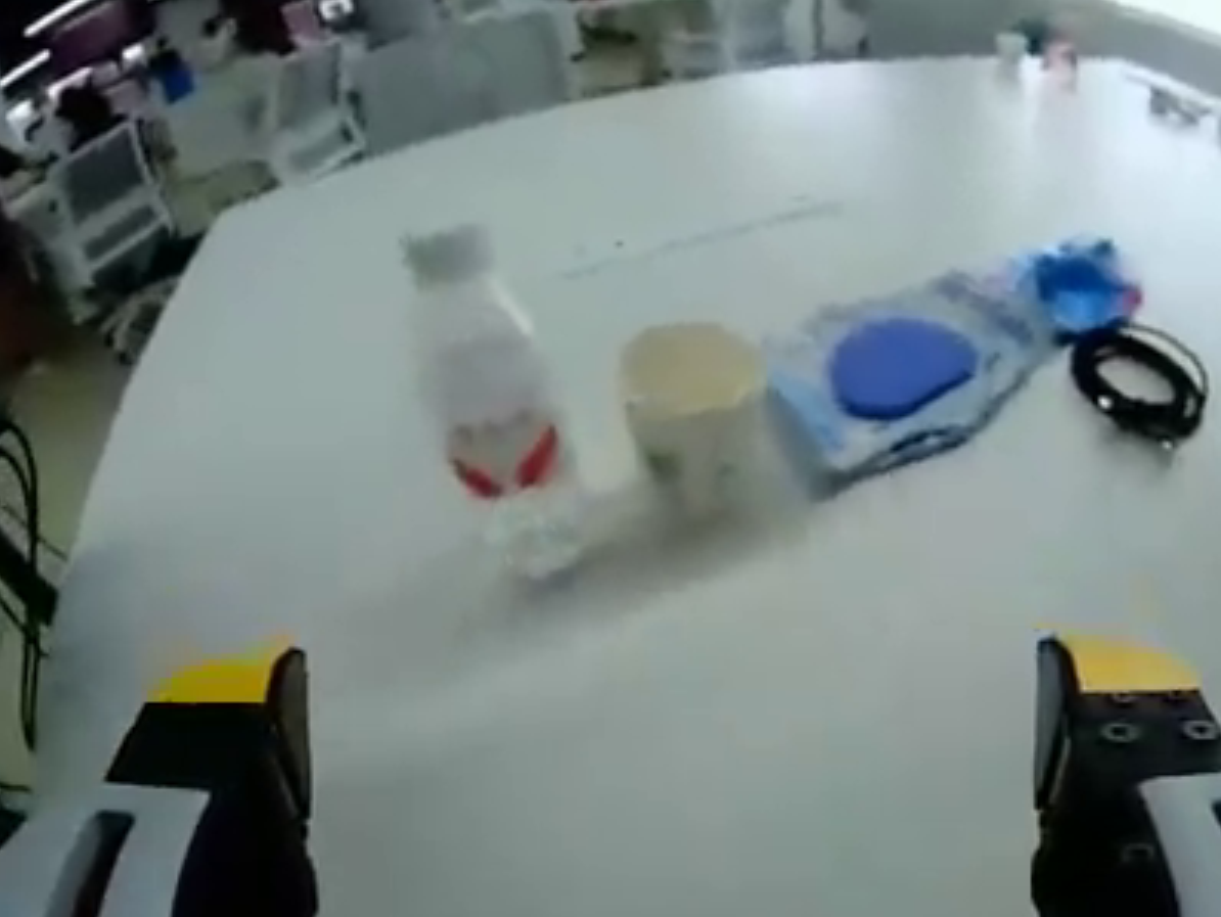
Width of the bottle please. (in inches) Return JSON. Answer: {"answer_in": 1.8}
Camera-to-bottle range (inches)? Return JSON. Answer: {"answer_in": 9.3}
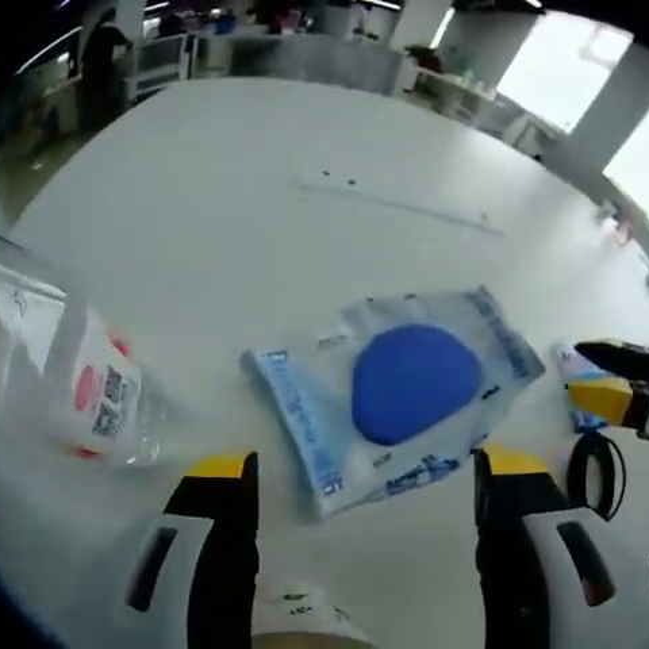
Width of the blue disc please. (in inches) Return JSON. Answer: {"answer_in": 2.8}
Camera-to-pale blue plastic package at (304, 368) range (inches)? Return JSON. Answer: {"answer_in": 6.8}
